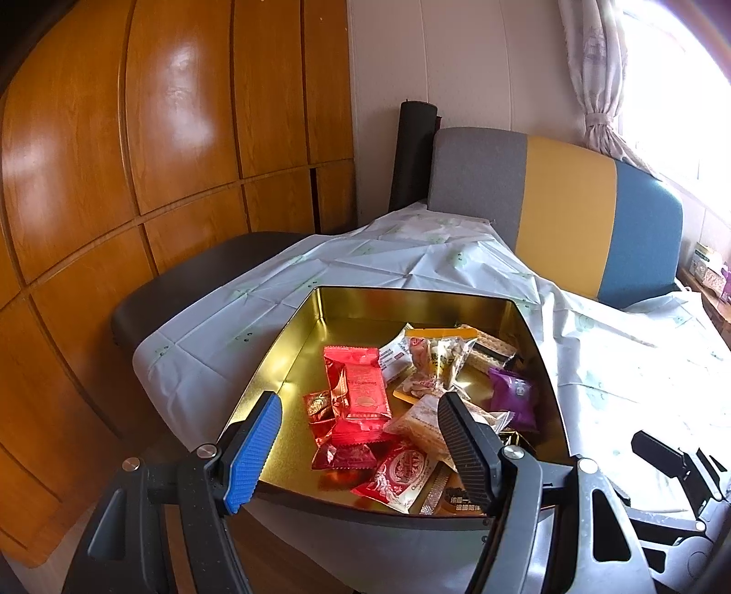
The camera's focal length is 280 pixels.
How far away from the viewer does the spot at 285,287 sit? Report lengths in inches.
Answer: 19
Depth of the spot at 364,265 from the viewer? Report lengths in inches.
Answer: 21
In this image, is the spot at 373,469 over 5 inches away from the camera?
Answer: yes
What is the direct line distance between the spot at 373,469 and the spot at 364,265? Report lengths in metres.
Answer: 0.40
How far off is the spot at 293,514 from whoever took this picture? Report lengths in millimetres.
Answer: 190
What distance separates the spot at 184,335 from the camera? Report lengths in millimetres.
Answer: 388
